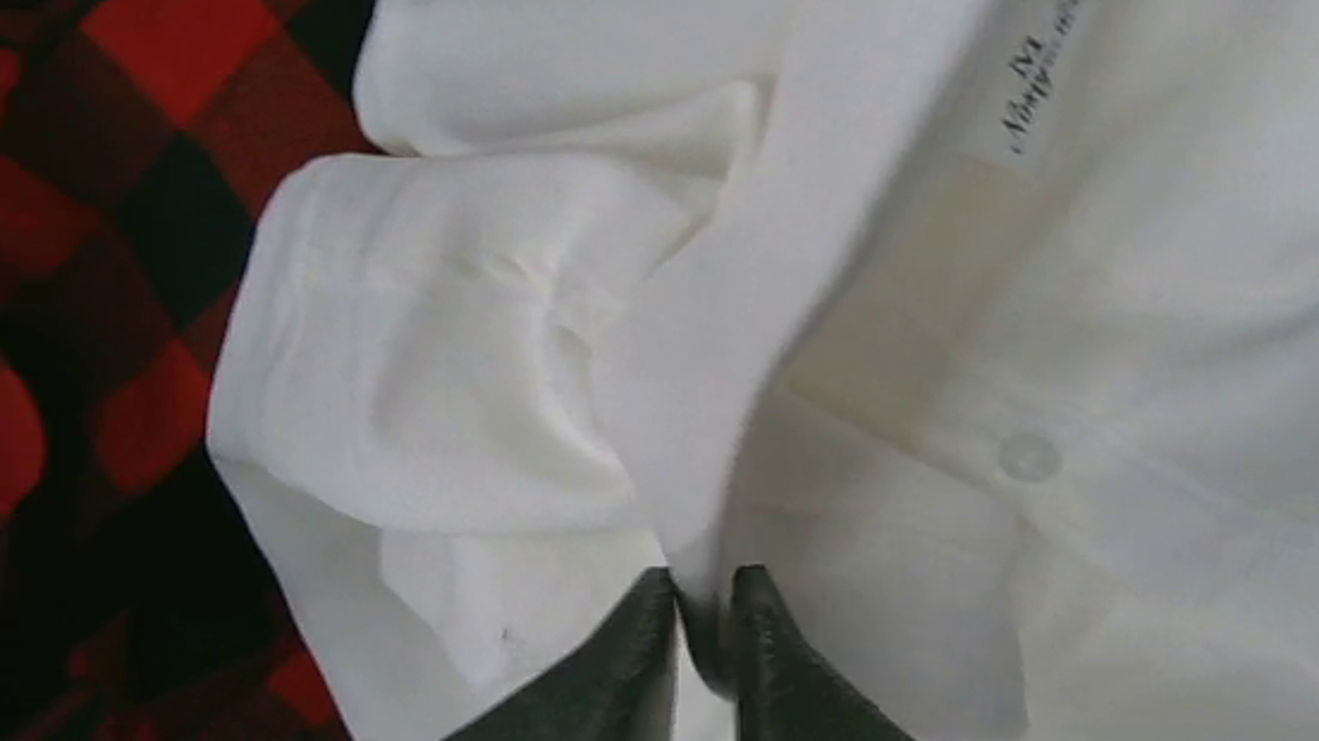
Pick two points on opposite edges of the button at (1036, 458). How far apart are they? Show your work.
True size ≈ 1.1 cm
Edges: (997, 458), (1059, 458)
Size in pixels = 1059 − 997 = 62 px
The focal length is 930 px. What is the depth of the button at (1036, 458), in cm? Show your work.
Depth = focal length × true size ÷ size in pixels = 930 × 1.1 ÷ 62 = 16.5 cm
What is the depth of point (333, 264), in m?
0.18
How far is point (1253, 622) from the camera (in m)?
0.18
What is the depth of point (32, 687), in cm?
21.5
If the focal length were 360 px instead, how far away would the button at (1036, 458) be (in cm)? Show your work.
Depth = focal length × true size ÷ size in pixels = 360 × 1.1 ÷ 62 = 6.4 cm
